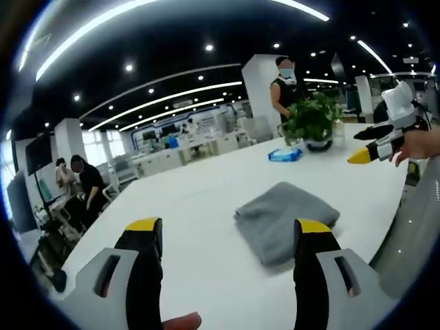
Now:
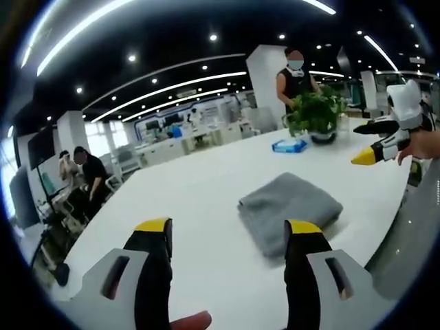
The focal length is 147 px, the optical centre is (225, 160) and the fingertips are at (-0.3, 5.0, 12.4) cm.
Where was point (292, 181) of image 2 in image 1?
[288, 189]
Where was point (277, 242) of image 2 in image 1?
[275, 250]
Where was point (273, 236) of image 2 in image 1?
[271, 244]
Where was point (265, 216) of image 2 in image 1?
[262, 225]
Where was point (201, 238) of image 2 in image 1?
[197, 247]
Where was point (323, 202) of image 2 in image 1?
[319, 209]
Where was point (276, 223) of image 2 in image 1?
[273, 232]
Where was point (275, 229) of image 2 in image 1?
[273, 237]
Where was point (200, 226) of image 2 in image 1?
[196, 235]
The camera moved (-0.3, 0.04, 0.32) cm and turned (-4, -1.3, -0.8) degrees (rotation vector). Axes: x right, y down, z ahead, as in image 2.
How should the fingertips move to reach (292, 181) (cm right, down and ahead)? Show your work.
In image 1: (288, 189)
Lens distortion: small
With the camera's turn undone = (288, 189) rotated by (4, 1.3, 0.8) degrees = (291, 180)
Parallax in x = 291 − 292 = -1 px, too small to triangulate
Estimated depth ≈ 32.7 cm
Right of the camera ≈ 16.2 cm
Down from the camera ≈ 5.0 cm
Offset = (right, down, depth) − fingertips = (16.2, 5.0, 32.7) − (-0.3, 5.0, 12.4) = (16.5, 0.0, 20.3) cm
Between the fingers? no
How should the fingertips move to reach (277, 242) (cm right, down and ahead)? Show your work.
In image 1: (275, 250)
Lens distortion: too large to triangulate
Estimated depth ≈ 22.7 cm
Right of the camera ≈ 9.5 cm
Down from the camera ≈ 15.1 cm
Offset = (right, down, depth) − fingertips = (9.5, 15.1, 22.7) − (-0.3, 5.0, 12.4) = (9.8, 10.1, 10.3) cm
Between the fingers? no
